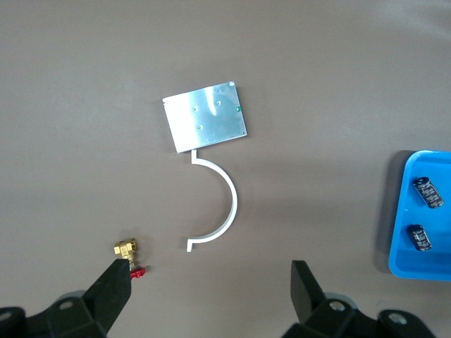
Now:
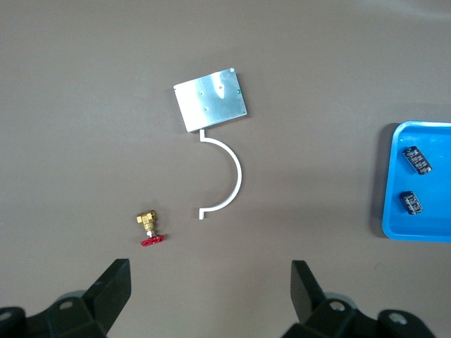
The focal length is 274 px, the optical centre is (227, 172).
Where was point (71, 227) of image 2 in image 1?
[35, 257]
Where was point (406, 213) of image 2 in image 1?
[414, 248]
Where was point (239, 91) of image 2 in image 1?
[239, 108]
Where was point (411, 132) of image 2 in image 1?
[424, 161]
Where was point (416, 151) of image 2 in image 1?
[428, 184]
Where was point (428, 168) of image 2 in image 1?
[440, 202]
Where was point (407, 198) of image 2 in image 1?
[417, 233]
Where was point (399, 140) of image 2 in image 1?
[412, 170]
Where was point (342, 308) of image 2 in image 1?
on the gripper
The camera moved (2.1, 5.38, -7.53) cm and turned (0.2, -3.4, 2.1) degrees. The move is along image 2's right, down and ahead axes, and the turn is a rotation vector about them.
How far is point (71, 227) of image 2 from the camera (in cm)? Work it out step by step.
Match in image 1: (35, 257)
Lens distortion: small
Corrected for the turn = (35, 257) rotated by (-0.2, 3.4, -2.1) degrees = (61, 261)
Parallax in y = 261 - 227 = 34 px
Pixels from centre = 261 - 172 = 89 px
Depth = (focal length * move down - pixels from centre * move ahead) / parallax = (274 * 5.38 - 89 * (-7.53)) / 34 = (1474.12 - (-670.17)) / 34 = 2144.29 / 34 = 63.1 cm
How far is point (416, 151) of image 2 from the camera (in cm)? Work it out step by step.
Match in image 1: (428, 184)
Lens distortion: small
Corrected for the turn = (428, 184) rotated by (-0.2, 3.4, -2.1) degrees = (455, 178)
Parallax in x = 455 - 416 = 39 px
Pixels from centre = 455 - 227 = 228 px
Depth = (focal length * move right - pixels from centre * move ahead) / parallax = (274 * 2.1 - 228 * (-7.53)) / 39 = (575.4 - (-1716.84)) / 39 = 2292.24 / 39 = 58.8 cm
